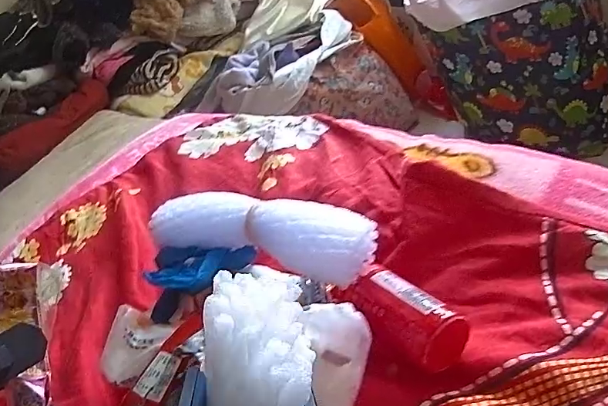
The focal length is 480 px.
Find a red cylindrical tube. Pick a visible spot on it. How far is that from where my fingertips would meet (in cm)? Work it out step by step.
Where the fingertips would meet: at (250, 399), depth ≈ 12.9 cm
Red cylindrical tube: at (401, 315), depth ≈ 23.9 cm
Ahead = object depth - fingertip depth = 23.9 - 12.9 = 11.0 cm
Right of the fingertips ≈ 8.0 cm
Down from the fingertips ≈ -1.2 cm
Total distance = √(ahead² + right² + down²) = √(11.0² + 8.0² + (-1.2)²) = 13.7 cm
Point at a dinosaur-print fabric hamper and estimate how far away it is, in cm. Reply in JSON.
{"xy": [534, 75], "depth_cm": 89.0}
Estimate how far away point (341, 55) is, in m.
1.32
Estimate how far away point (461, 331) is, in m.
0.22
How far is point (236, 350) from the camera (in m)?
0.10
